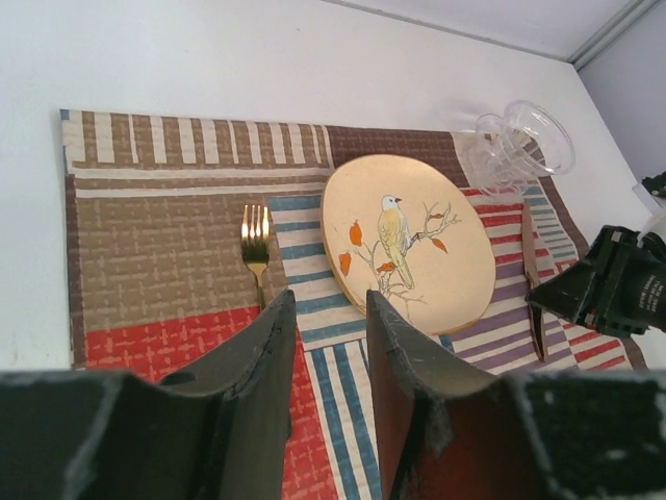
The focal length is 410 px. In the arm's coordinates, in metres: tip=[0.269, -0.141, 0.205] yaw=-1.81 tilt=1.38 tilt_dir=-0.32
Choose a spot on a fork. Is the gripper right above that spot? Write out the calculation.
Fork: pixel (255, 228)
Spot straight below the gripper: (235, 384)
Gap right in the picture ≈ 0.002 m
Gap up in the picture ≈ 0.133 m
Picture right, in the arm's axes = (cos(yaw), sin(yaw)) = (cos(-1.81), sin(-1.81)) = (-0.237, -0.972)
Picture up, in the arm's axes = (-sin(yaw), cos(yaw)) = (0.972, -0.237)
Move = gap right * picture right + gap up * picture up = 0.002 * (-0.237, -0.972) + 0.133 * (0.972, -0.237) = (0.129, -0.033) m
Target = tip + move = (0.269, -0.141) + (0.129, -0.033) = (0.398, -0.174) m
Length of the move = sqrt(0.129^2 + (-0.033)^2) = 0.133 m
Lined up (within 0.02 m)? 0.133 >= 0.02, so no
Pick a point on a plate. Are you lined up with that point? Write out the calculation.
Plate: pixel (406, 236)
Spot straight below the gripper: (235, 384)
Gap right in the picture ≈ 0.159 m
Gap up in the picture ≈ 0.156 m
Picture right, in the arm's axes = (cos(yaw), sin(yaw)) = (cos(-1.81), sin(-1.81)) = (-0.237, -0.972)
Picture up, in the arm's axes = (-sin(yaw), cos(yaw)) = (0.972, -0.237)
Move = gap right * picture right + gap up * picture up = 0.159 * (-0.237, -0.972) + 0.156 * (0.972, -0.237) = (0.114, -0.192) m
Target = tip + move = (0.269, -0.141) + (0.114, -0.192) = (0.383, -0.333) m
Length of the move = sqrt(0.114^2 + (-0.192)^2) = 0.223 m
Lined up (within 0.02 m)? 0.223 >= 0.02, so no
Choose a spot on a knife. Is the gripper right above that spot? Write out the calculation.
Knife: pixel (528, 231)
Spot straight below the gripper: (235, 384)
Gap right in the picture ≈ 0.347 m
Gap up in the picture ≈ 0.207 m
Picture right, in the arm's axes = (cos(yaw), sin(yaw)) = (cos(-1.81), sin(-1.81)) = (-0.237, -0.972)
Picture up, in the arm's axes = (-sin(yaw), cos(yaw)) = (0.972, -0.237)
Move = gap right * picture right + gap up * picture up = 0.347 * (-0.237, -0.972) + 0.207 * (0.972, -0.237) = (0.119, -0.386) m
Target = tip + move = (0.269, -0.141) + (0.119, -0.386) = (0.388, -0.527) m
Length of the move = sqrt(0.119^2 + (-0.386)^2) = 0.404 m
Lined up (within 0.02 m)? 0.404 >= 0.02, so no
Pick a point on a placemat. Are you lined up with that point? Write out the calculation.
Placemat: pixel (158, 186)
Spot straight below the gripper: (235, 384)
Gap right in the picture ≈ -0.084 m
Gap up in the picture ≈ 0.158 m
Picture right, in the arm's axes = (cos(yaw), sin(yaw)) = (cos(-1.81), sin(-1.81)) = (-0.237, -0.972)
Picture up, in the arm's axes = (-sin(yaw), cos(yaw)) = (0.972, -0.237)
Move = gap right * picture right + gap up * picture up = -0.084 * (-0.237, -0.972) + 0.158 * (0.972, -0.237) = (0.173, 0.044) m
Target = tip + move = (0.269, -0.141) + (0.173, 0.044) = (0.442, -0.097) m
Length of the move = sqrt(0.173^2 + 0.044^2) = 0.179 m
Lined up (within 0.02 m)? 0.179 >= 0.02, so no
